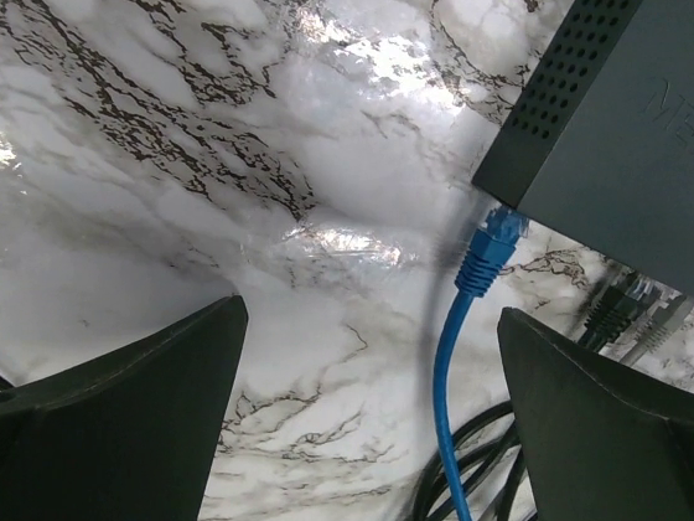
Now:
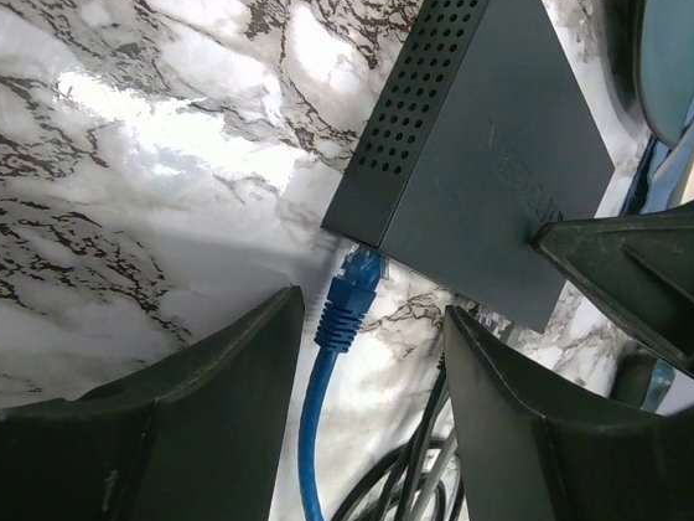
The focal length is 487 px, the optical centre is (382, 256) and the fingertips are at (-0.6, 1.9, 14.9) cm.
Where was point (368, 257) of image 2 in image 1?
[509, 214]
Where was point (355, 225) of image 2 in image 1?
[497, 184]
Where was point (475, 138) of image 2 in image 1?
[642, 100]
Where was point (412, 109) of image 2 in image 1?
[570, 72]
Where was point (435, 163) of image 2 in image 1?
[587, 128]
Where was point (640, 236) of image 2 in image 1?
out of view
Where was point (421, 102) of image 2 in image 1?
[581, 64]
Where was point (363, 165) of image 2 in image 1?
[516, 126]
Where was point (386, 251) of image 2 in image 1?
[524, 212]
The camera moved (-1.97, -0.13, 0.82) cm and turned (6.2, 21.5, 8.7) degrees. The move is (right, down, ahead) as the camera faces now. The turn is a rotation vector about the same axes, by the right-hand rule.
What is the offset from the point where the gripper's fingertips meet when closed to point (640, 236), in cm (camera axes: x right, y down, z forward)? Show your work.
Same point in image 1: out of view, so can't triangulate
Depth by eye ≈ 20.2 cm
Right of the camera = (x - centre x) × depth / focal length = (640 - 382) × 20.2 / 487 = 10.7 cm
Down from the camera = (y - centre y) × depth / focal length = (236 - 256) × 20.2 / 487 = -0.8 cm
Offset = (right, down, depth) - fingertips = (10.7, -0.8, 20.2) - (-0.6, 1.9, 14.9) = (11.3, -2.7, 5.3) cm
Between the fingers? no
